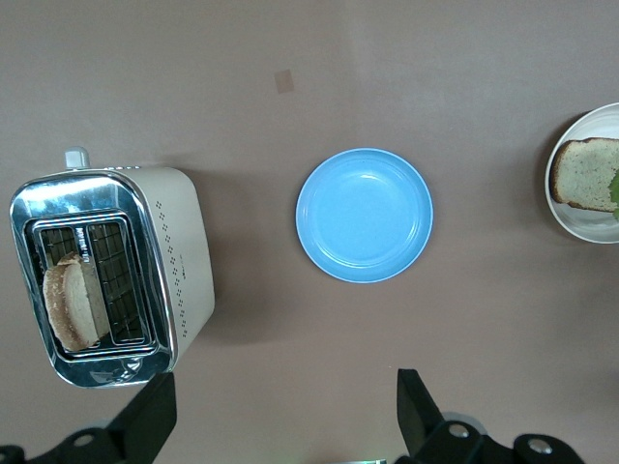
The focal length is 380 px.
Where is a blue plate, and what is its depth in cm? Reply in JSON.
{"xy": [364, 205], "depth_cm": 55.5}
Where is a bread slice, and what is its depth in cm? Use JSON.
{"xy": [72, 289], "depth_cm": 38.1}
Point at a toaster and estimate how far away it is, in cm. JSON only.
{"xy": [130, 219], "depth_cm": 39.3}
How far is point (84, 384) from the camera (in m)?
0.43
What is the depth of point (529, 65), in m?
0.52
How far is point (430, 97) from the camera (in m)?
0.53
